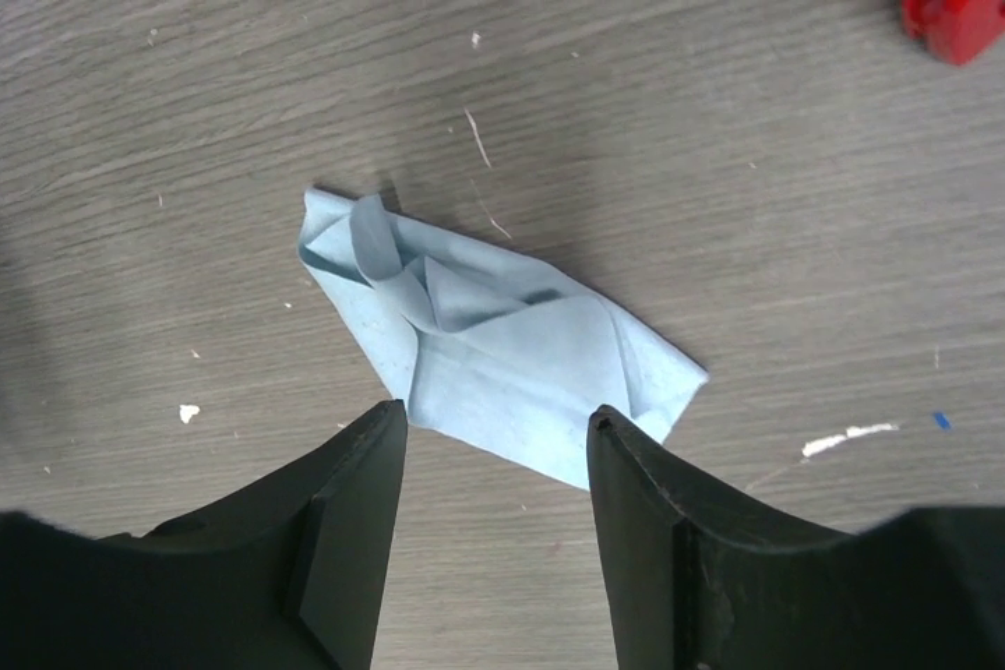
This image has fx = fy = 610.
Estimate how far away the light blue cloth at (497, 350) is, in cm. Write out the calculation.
True size ≈ 12.4 cm
Opposite edges: (314, 279), (676, 420)
Apparent size = √((676 - 314)² + (420 - 279)²) = 388 px
Depth = focal length · true size / apparent size = 610 · 12.4 / 388 = 19.5 cm
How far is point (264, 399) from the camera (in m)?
0.221
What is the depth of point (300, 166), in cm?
18.1
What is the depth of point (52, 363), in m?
0.228
